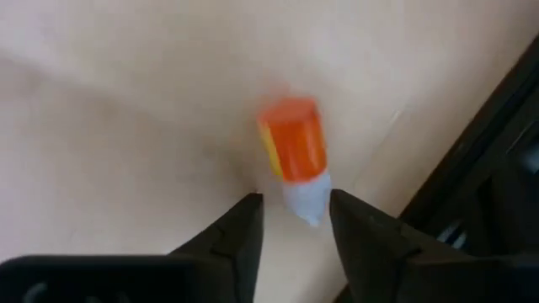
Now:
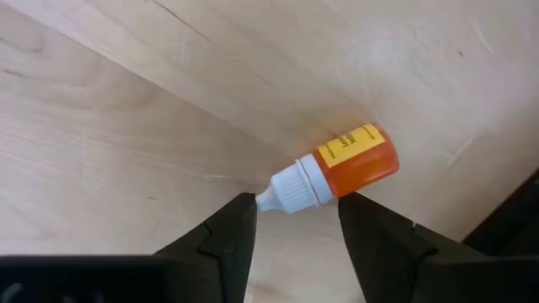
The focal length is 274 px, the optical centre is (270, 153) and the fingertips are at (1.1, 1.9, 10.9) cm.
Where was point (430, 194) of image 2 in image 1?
[370, 168]
